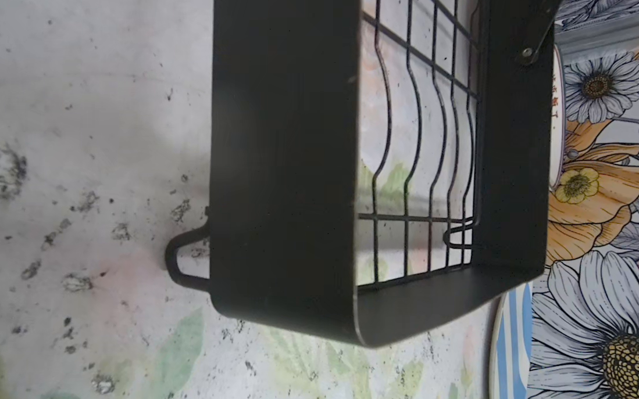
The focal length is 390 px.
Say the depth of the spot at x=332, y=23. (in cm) ~9.5 centimeters
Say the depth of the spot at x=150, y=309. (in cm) ~12.5 centimeters
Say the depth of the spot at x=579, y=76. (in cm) ~81.3 centimeters
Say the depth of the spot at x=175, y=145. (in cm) ~13.6 centimeters
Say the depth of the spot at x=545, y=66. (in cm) ~33.3 centimeters
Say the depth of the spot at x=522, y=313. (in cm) ~59.1 centimeters
